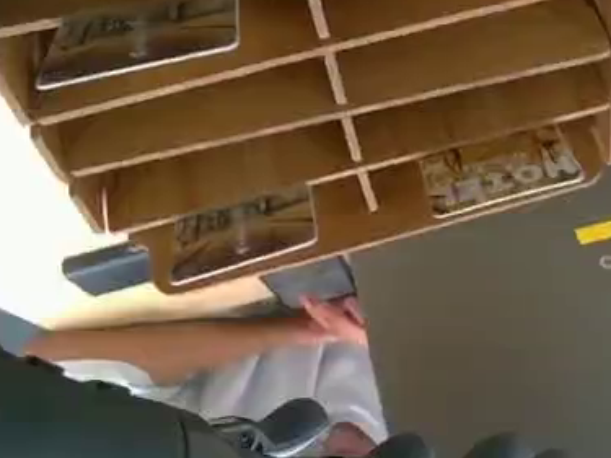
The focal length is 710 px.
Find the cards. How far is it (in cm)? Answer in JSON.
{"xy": [139, 33], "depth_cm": 19.9}
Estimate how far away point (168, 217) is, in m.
0.265
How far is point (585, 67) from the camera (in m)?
0.269
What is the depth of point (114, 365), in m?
0.618
